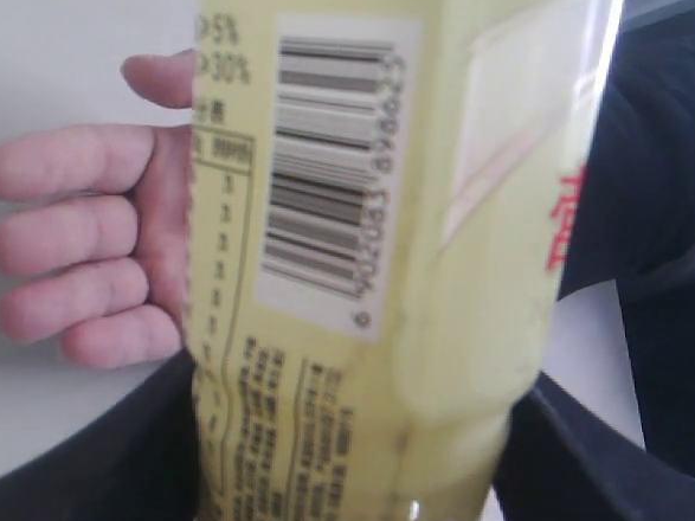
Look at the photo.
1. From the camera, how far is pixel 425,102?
0.063 m
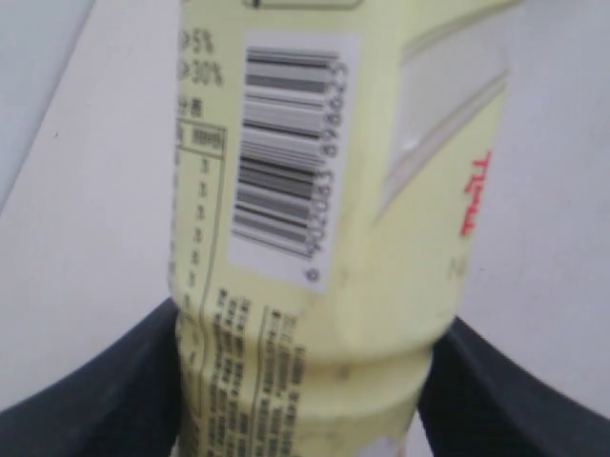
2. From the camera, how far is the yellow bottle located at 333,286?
0.069 m
